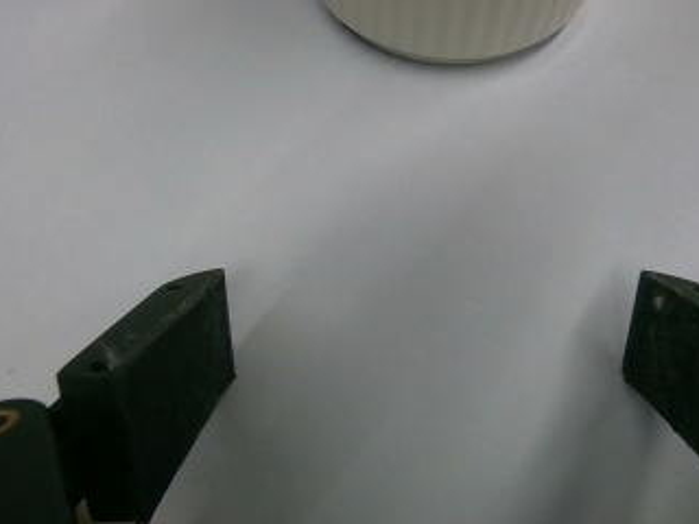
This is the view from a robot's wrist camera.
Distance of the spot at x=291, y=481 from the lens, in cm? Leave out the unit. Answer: 9.2
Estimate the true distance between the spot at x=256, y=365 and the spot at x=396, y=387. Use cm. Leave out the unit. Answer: 3.0
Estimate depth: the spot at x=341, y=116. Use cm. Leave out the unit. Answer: 12.8
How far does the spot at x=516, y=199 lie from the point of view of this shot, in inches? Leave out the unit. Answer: 4.5
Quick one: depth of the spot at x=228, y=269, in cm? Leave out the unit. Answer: 11.2
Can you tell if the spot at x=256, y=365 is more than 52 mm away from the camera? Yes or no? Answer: yes
